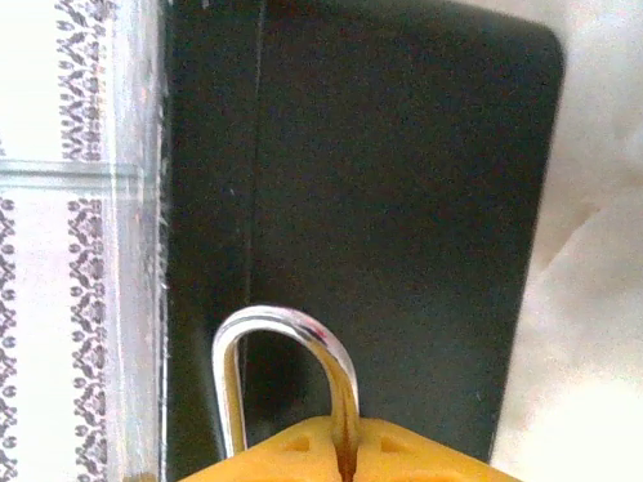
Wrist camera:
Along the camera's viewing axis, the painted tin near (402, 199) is 10.2 centimeters out.
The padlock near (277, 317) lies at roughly 8.0 centimeters from the camera.
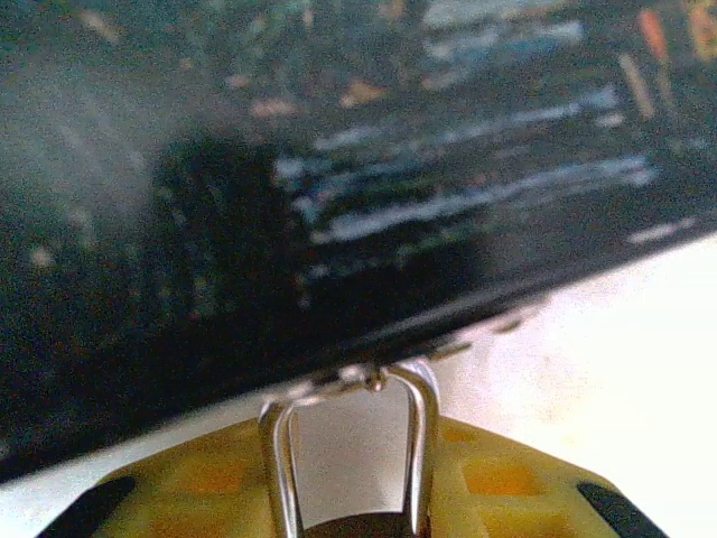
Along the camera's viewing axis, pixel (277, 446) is 7.4 centimeters out.
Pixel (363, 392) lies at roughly 11.3 centimeters from the camera.
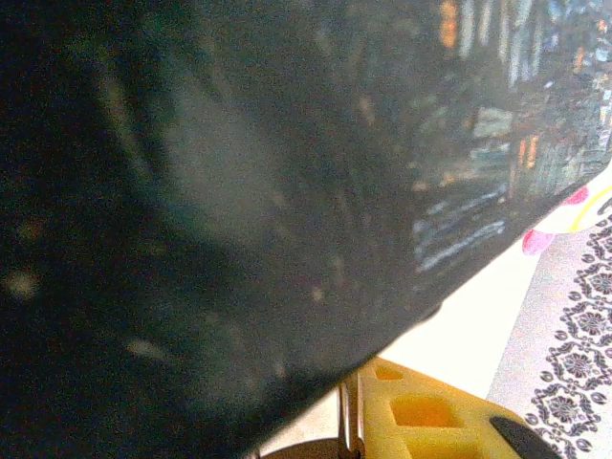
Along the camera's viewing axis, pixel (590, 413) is 45.5 centimeters out.
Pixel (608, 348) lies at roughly 47.5 centimeters from the camera.
